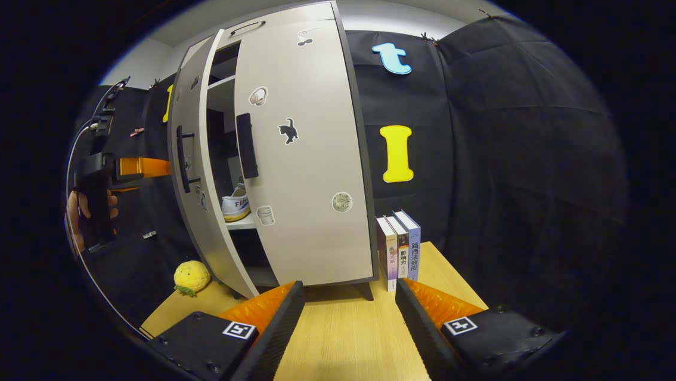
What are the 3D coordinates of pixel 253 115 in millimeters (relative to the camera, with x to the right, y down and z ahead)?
(-180, -182, 348)

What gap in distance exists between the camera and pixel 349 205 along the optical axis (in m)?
0.402

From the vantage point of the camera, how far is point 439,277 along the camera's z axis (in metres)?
0.521

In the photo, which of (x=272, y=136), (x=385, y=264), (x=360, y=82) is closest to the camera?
(x=272, y=136)

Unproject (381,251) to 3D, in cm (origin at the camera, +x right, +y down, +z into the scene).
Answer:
(13.5, 21.3, 55.2)

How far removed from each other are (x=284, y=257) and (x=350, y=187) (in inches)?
9.85

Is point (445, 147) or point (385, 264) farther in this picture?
point (445, 147)

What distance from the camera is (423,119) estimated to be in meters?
0.820

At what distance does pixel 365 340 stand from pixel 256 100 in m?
0.686

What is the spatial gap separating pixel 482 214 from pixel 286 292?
3.132ft

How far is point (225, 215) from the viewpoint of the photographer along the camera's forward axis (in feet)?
1.455

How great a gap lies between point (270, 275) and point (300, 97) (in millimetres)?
539

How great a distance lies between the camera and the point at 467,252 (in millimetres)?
815

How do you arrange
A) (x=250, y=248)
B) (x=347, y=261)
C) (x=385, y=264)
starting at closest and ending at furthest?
1. (x=347, y=261)
2. (x=385, y=264)
3. (x=250, y=248)

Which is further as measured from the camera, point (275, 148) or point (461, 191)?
point (461, 191)

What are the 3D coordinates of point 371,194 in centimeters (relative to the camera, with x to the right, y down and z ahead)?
(7.2, 1.1, 40.3)

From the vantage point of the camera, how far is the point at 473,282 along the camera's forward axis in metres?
0.740

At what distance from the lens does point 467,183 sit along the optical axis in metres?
0.809

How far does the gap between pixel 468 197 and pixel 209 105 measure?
1.236m

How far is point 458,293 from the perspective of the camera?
42.0cm

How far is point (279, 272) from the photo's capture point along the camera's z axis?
0.438m

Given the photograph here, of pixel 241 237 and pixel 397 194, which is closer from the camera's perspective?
pixel 241 237

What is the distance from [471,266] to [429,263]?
1.431ft
